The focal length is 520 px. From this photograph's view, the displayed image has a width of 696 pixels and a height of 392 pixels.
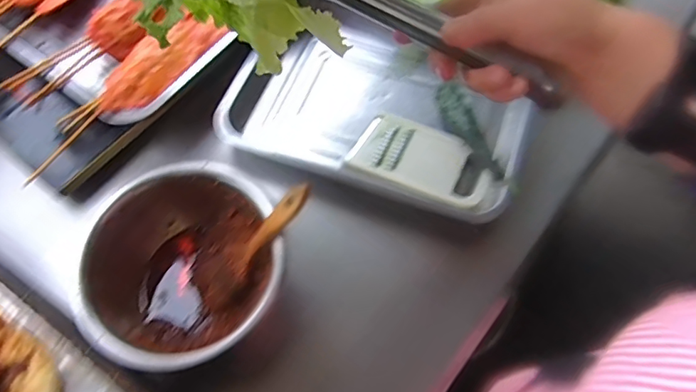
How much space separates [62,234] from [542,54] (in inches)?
22.41

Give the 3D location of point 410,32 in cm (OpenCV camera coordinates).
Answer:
(4.4, -11.5, 36.4)

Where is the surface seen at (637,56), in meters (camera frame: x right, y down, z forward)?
(0.186, -0.089, 0.332)

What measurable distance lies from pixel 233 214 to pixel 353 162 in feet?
0.493

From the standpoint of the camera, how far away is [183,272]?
0.560 metres

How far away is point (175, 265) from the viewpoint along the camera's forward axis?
56.5cm

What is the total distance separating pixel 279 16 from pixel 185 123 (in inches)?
13.70

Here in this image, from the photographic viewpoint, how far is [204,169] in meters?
0.514

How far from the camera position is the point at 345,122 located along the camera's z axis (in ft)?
2.137

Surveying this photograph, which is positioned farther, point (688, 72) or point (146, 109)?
point (146, 109)

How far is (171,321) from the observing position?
0.535m

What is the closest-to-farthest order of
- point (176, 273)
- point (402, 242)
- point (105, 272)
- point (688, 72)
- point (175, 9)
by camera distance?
point (688, 72) < point (175, 9) < point (105, 272) < point (176, 273) < point (402, 242)

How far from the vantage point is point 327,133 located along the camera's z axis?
25.19 inches

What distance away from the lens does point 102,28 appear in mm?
623

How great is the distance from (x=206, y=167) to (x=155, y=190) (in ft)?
0.179

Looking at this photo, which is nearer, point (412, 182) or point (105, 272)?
point (105, 272)

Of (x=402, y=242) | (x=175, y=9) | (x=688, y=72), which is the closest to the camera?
(x=688, y=72)

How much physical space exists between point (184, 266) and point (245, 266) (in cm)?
10.0

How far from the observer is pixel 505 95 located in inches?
14.08

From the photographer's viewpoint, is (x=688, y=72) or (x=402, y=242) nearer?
(x=688, y=72)

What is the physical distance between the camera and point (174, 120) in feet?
2.170

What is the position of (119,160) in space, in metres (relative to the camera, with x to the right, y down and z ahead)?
(-0.283, -0.044, 0.640)
